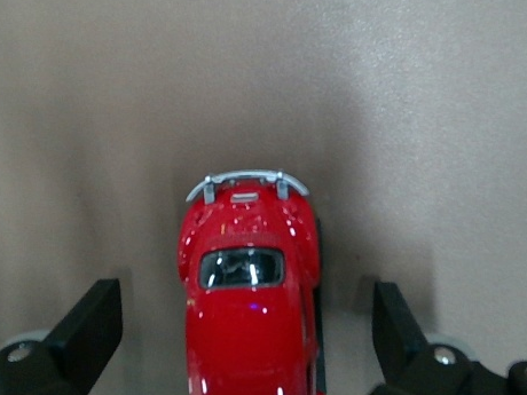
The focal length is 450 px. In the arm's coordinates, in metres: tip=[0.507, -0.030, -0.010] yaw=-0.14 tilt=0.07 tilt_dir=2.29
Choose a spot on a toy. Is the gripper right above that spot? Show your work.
Toy: at (249, 239)
Spot straight below the gripper: (252, 294)
Gap right in the image: about 0.004 m
Gap up in the image: about 0.032 m
Image right, in the arm's axes = (cos(yaw), sin(yaw)) = (cos(-0.14), sin(-0.14)) = (0.990, -0.140)
Image up, in the arm's axes = (-sin(yaw), cos(yaw)) = (0.140, 0.990)
Move = gap right * image right + gap up * image up = 0.004 * (0.990, -0.140) + 0.032 * (0.140, 0.990) = (0.008, 0.031) m
New position = tip + move = (0.507, -0.030) + (0.008, 0.031) = (0.515, 0.001) m
Distance to move = sqrt(0.008^2 + 0.031^2) = 0.032 m
Lined up (within 0.02 m)? 0.032 >= 0.02, so no
